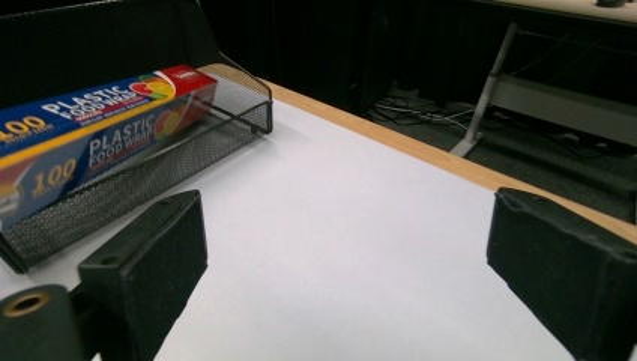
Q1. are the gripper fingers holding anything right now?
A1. No, there's nothing between the fingers.

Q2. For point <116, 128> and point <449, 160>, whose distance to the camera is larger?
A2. Point <449, 160>.

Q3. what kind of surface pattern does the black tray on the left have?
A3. fine wire mesh

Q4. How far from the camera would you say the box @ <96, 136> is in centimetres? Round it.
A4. 30 centimeters.

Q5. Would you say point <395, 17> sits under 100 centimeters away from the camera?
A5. No.

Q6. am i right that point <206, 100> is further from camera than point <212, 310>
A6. Yes.

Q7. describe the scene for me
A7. Two dark gripper fingers reach in from the left and right over a table with a white top and a wood-toned edge. A black holder on the left has a blue, red and yellow carton of plastic food wrap in it. Behind the table it's dark, with loose cables on the floor and part of another table with a light metal leg.

